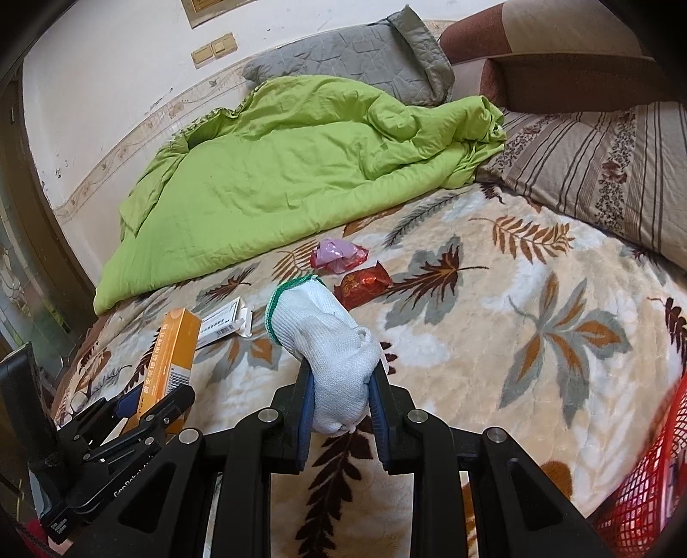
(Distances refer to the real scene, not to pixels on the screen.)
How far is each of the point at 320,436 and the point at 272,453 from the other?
141mm

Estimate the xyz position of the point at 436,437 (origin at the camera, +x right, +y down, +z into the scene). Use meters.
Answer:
(0.030, 0.043, 0.068)

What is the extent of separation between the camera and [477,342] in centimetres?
21.5

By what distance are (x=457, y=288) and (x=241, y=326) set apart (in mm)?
282

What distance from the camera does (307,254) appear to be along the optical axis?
475 millimetres

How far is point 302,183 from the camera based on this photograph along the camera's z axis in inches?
22.49

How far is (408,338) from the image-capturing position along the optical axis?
0.825 ft

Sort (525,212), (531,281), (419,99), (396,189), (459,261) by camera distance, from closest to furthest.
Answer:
1. (531,281)
2. (459,261)
3. (525,212)
4. (396,189)
5. (419,99)

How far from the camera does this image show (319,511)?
141 millimetres

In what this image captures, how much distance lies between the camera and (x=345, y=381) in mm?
106

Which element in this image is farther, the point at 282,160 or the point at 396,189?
the point at 282,160

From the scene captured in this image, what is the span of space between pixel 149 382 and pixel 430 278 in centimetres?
32.4

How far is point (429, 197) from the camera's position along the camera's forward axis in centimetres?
51.0

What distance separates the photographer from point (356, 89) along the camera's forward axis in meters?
0.530

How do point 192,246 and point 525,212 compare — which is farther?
point 192,246

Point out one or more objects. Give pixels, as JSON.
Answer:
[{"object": "red plastic mesh basket", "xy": [644, 493]}, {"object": "green cuff", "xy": [275, 301]}]

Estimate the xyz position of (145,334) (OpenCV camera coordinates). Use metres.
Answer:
(-0.376, 0.072, 0.410)

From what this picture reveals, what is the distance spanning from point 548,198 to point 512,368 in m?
0.356
